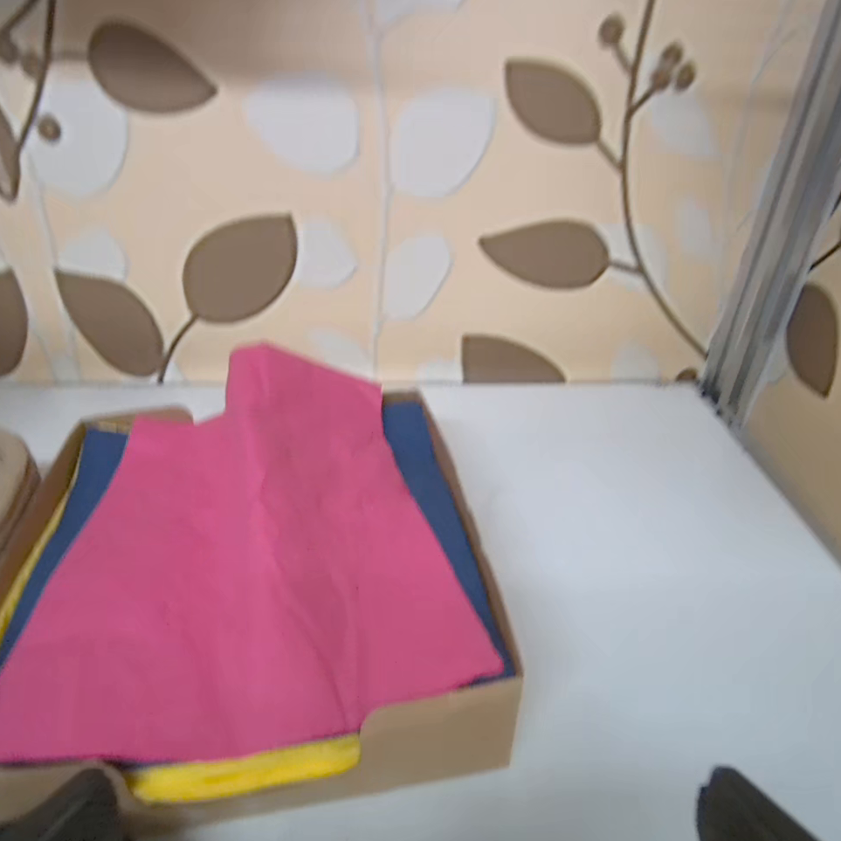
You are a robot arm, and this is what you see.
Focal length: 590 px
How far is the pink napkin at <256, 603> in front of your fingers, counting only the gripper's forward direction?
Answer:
Approximately 128 mm.
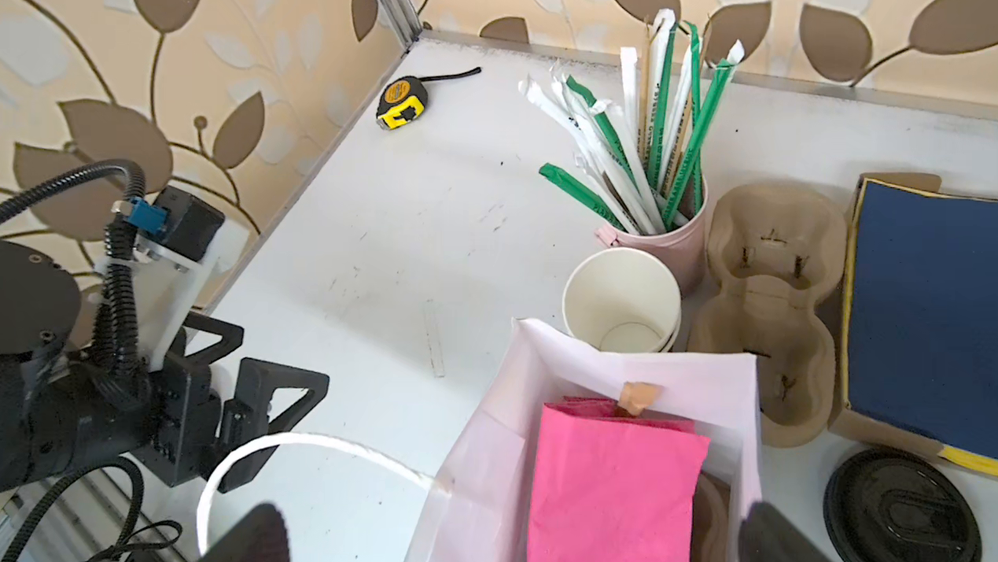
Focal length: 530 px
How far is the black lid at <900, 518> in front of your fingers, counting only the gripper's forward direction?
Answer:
Approximately 179 mm.
